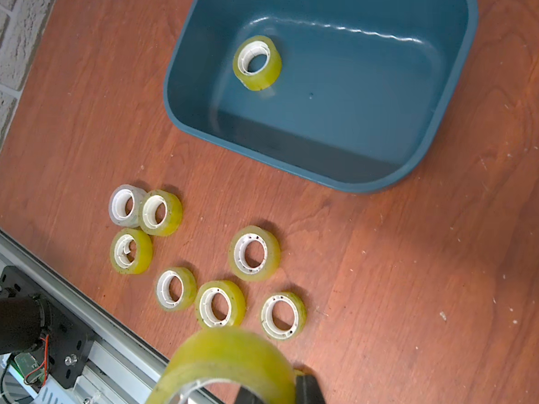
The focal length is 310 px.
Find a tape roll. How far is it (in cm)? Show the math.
Pixel: (256, 47)
Edges: (245, 40), (268, 86)
Span in pixels = sqrt((268 - 245)^2 + (86 - 40)^2) = 51 px
True span ≈ 5.1 cm
Distance from the camera = focal length * true span / span in pixels = 310 * 5.1 / 51 = 31.0 cm
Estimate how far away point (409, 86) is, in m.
0.268
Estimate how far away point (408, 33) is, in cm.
27.1
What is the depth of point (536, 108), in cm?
23.7
